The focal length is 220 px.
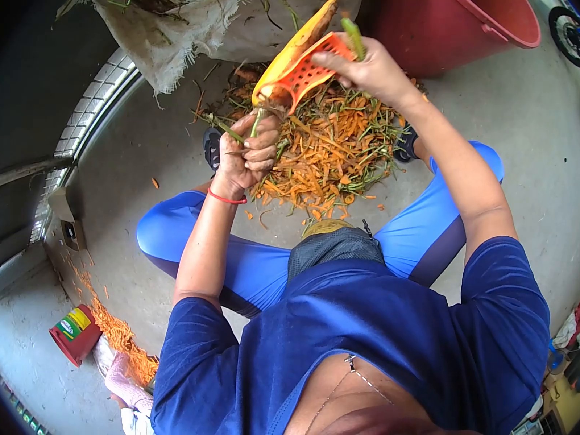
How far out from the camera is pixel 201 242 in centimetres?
32.5

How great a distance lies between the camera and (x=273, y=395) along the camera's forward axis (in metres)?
0.141

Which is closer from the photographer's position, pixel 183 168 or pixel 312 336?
pixel 312 336

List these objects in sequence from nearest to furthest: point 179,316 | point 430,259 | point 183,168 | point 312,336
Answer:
point 312,336 < point 179,316 < point 430,259 < point 183,168

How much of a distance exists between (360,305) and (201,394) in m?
0.184

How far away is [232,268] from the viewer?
42.0 cm

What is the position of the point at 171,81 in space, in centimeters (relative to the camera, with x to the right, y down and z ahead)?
(-29.4, -32.9, 41.3)

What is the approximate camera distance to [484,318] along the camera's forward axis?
123mm

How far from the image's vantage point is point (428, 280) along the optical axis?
0.392m

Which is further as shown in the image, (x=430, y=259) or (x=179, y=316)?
(x=430, y=259)

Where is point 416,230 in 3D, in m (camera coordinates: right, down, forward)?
(0.249, 0.025, 0.389)

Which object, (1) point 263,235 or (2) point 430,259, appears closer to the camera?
(2) point 430,259

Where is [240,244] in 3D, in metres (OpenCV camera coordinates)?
(-0.103, 0.055, 0.449)

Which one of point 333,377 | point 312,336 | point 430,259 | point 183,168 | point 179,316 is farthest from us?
point 183,168

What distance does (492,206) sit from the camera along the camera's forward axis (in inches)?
8.35

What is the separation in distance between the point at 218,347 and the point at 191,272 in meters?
0.150

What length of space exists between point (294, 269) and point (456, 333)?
339 millimetres

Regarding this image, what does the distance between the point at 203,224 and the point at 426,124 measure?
341mm

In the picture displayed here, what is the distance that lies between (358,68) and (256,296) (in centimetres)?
41.7

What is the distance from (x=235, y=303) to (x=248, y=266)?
8.2 centimetres

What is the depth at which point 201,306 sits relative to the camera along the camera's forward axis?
0.891 feet

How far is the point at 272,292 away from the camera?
440mm

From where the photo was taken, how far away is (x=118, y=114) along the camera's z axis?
771mm
